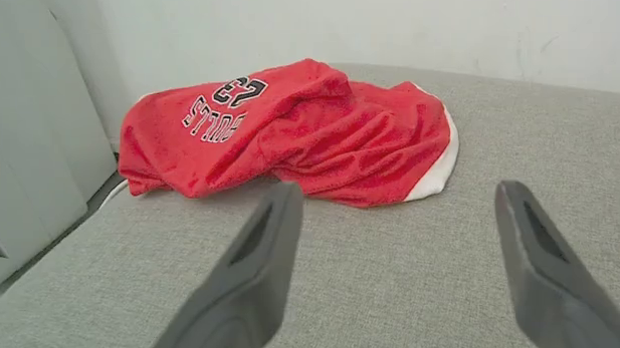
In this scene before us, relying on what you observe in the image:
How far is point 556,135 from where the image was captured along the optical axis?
0.381 m

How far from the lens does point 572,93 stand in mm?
465

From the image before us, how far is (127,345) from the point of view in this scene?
301mm

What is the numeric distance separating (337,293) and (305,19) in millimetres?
570

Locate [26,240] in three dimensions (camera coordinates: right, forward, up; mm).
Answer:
(-473, 951, -112)

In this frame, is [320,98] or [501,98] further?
[501,98]

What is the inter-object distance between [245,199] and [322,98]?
9.6 cm

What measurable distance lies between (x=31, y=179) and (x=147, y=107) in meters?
0.611

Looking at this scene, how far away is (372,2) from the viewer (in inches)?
27.67

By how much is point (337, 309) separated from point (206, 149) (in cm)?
17.7

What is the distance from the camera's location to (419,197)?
0.335m

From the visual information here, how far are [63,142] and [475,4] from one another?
2.615 ft

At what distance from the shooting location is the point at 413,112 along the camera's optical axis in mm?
383

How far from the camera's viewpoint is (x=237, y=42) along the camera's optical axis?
0.858 meters

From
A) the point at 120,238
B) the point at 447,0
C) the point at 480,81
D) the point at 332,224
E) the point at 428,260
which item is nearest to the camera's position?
the point at 428,260

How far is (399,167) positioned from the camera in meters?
0.342

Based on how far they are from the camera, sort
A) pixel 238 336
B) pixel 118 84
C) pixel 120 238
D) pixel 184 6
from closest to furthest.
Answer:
pixel 238 336
pixel 120 238
pixel 184 6
pixel 118 84

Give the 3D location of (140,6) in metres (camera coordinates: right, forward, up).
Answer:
(-0.285, 0.913, 0.289)

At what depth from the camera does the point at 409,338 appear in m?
0.258

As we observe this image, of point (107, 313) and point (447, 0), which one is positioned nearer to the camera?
point (107, 313)

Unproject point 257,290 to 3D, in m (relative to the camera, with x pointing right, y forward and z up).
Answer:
(-0.008, 0.083, -0.018)

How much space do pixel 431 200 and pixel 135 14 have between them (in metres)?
0.765

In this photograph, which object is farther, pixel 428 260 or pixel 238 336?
pixel 428 260
